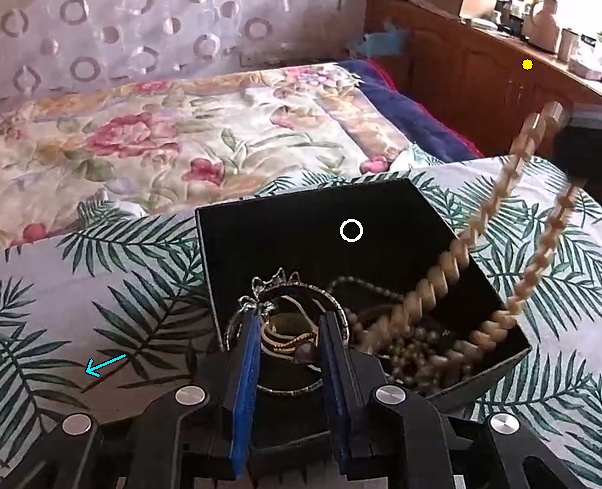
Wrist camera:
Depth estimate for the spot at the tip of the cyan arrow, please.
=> About 17.6 centimetres.
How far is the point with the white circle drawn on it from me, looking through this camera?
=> About 22.4 centimetres.
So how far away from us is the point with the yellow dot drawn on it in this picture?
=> About 109.7 centimetres.
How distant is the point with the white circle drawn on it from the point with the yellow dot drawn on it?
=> About 136.7 centimetres.
